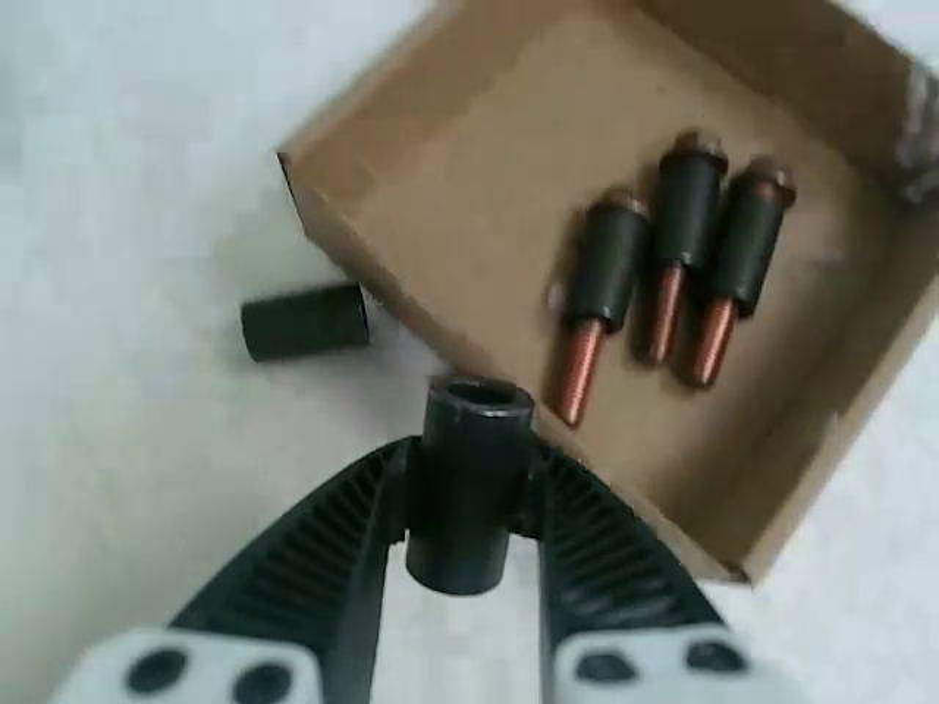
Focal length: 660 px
Estimate how far from the lens the cardboard box is.
(a) 3.4 inches
(b) 6.7 inches
b
I'm about to grab the black sleeve seen at (470, 500). How wide is it?
0.8 inches
Out of the black sleeve seen at (470, 500) and the loose sleeve seen at (304, 321), which one is the farther away?
(a) the black sleeve
(b) the loose sleeve
b
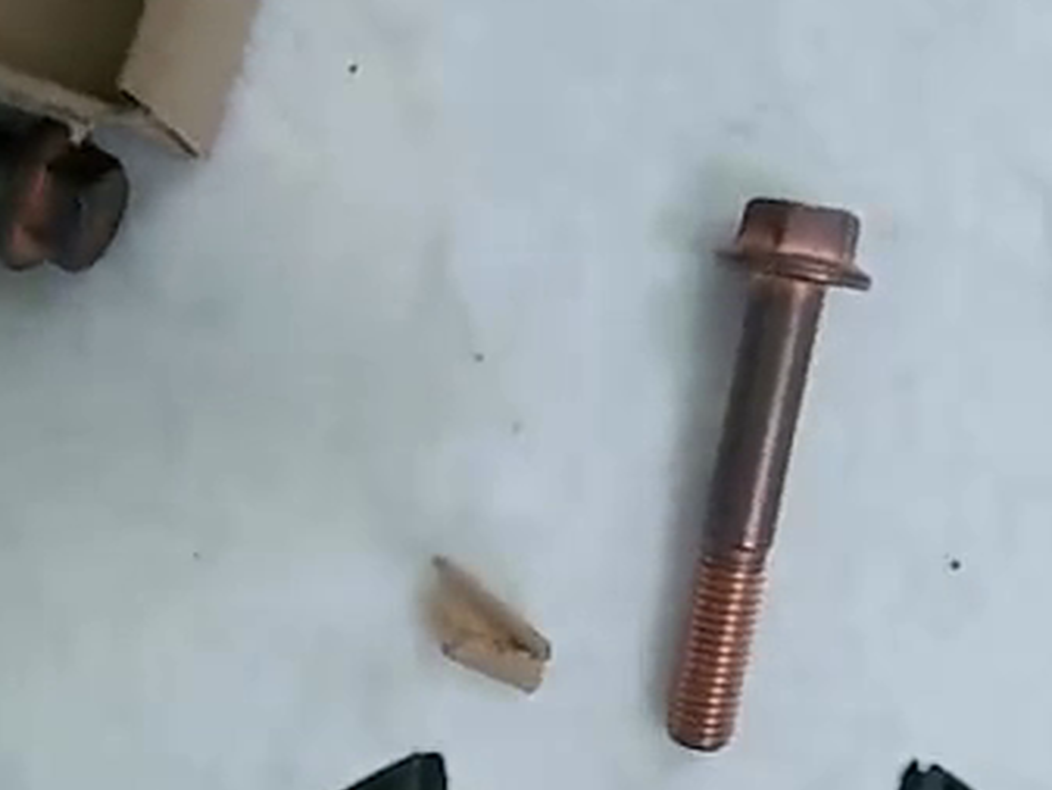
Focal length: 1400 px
Estimate how far from the lens the small tan chip is.
(a) 7.8 inches
(b) 15.8 inches
(c) 32.0 inches
(d) 3.9 inches
a
I'm about to grab the small tan chip. How wide is it?
(a) 0.4 inches
(b) 0.9 inches
a
